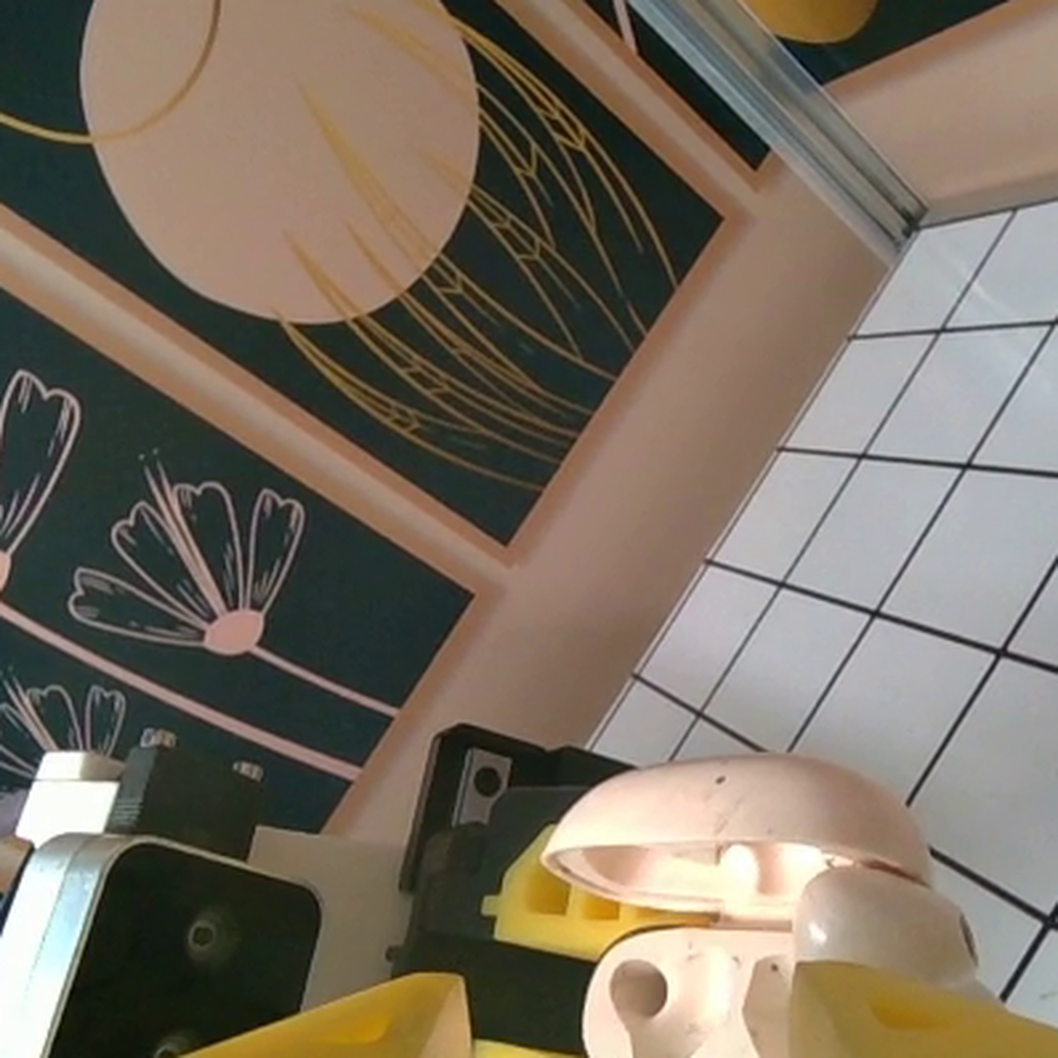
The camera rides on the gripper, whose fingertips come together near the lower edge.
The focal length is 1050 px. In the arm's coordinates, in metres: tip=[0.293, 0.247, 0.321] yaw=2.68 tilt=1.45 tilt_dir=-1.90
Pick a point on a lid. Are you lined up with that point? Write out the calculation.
Lid: pixel (713, 836)
Spot straight below the gripper: right of the image
Error right in the image ≈ 0.003 m
Error up in the image ≈ 0.028 m
Image right, in the arm's axes = (cos(yaw), sin(yaw)) = (cos(2.68), sin(2.68)) = (-0.895, 0.445)
Image up, in the arm's axes = (-sin(yaw), cos(yaw)) = (-0.445, -0.895)
Move = error right × image right + error up × image up = 0.003 × (-0.895, 0.445) + 0.028 × (-0.445, -0.895) = (-0.015, -0.024) m
Target = tip + move = (0.293, 0.247) + (-0.015, -0.024) = (0.278, 0.223) m
Distance to move = √((-0.015)² + (-0.024)²) = 0.028 m
Lined up (within 0.02 m)? 0.028 ≥ 0.02, so no
